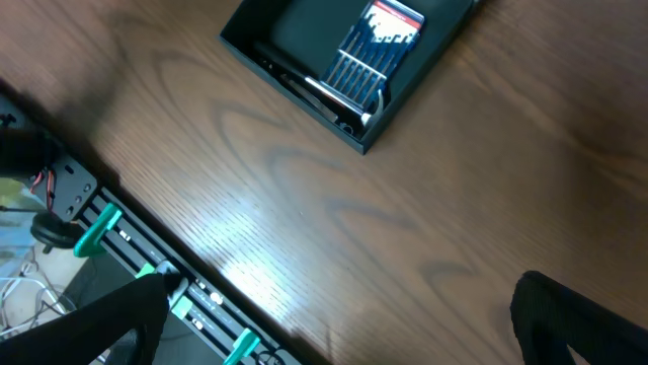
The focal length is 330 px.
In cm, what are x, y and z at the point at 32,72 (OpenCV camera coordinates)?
(-41.2, -15.5, 46.5)

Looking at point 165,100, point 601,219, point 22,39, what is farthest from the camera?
point 22,39

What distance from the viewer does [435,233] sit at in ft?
1.277

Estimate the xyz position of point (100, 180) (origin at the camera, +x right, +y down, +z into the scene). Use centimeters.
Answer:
(-29.1, 0.0, 43.1)

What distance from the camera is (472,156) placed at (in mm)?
389

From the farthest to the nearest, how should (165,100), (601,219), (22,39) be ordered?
(22,39) → (165,100) → (601,219)

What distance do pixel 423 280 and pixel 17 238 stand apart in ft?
1.801

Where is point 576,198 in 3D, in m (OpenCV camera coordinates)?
(0.293, 0.020, 0.372)

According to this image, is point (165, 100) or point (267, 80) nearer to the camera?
point (267, 80)

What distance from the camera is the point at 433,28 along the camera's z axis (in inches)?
15.58

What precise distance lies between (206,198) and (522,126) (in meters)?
0.398

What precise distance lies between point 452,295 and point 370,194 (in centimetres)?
15.2

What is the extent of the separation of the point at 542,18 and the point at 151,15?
501 millimetres

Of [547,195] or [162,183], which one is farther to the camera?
[162,183]

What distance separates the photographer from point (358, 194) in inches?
15.84

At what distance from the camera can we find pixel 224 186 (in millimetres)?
424

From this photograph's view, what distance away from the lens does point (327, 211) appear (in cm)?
40.6

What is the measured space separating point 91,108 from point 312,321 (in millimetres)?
414

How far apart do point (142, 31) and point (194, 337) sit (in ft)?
1.351

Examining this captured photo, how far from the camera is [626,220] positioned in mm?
365

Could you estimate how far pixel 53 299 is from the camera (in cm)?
44.5

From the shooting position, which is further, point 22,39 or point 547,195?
point 22,39

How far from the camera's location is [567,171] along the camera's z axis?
375 mm
